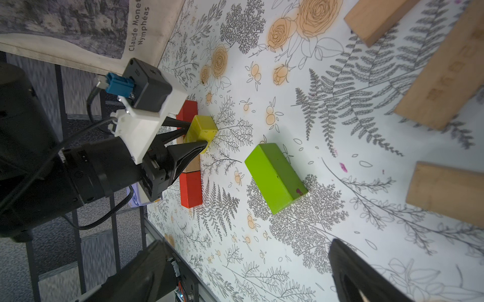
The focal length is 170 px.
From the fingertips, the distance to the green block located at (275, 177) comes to 0.076 meters.
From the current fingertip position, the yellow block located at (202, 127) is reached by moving 0.067 meters left, 0.003 meters up and 0.183 meters forward.
